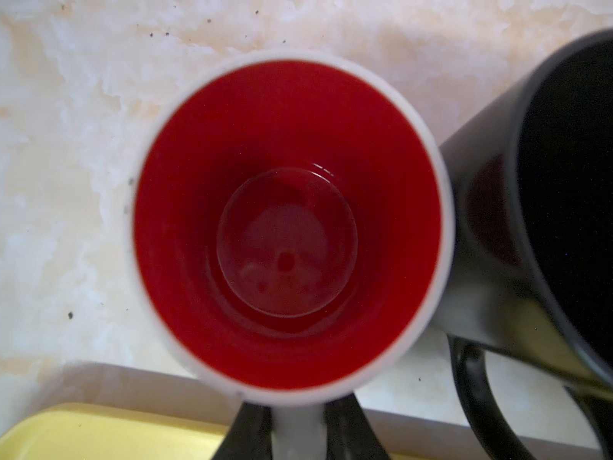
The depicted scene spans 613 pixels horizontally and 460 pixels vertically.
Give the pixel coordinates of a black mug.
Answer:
(596, 199)

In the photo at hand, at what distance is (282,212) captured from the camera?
0.134 metres

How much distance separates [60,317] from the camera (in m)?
0.132

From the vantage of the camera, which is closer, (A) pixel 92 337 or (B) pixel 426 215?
(B) pixel 426 215

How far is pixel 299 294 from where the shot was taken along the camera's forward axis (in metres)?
0.131

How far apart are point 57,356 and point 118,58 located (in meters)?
0.163

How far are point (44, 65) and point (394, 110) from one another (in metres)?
0.212

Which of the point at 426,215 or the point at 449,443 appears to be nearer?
the point at 426,215

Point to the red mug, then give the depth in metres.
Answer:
(286, 222), 0.133 metres

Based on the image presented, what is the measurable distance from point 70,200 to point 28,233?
26mm

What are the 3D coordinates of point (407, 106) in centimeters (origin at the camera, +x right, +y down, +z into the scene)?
(2.8, -3.2, 7.0)

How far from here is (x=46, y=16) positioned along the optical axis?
15.2 centimetres

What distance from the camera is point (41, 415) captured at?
0.117m

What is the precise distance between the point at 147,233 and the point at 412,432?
0.152 meters

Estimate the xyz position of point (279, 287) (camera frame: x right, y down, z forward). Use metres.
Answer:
(-0.014, 0.027, 0.131)

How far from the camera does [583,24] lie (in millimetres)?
177

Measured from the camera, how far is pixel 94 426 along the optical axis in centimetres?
12.5

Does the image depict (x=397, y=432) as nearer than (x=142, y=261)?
No

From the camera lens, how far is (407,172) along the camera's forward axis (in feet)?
0.260
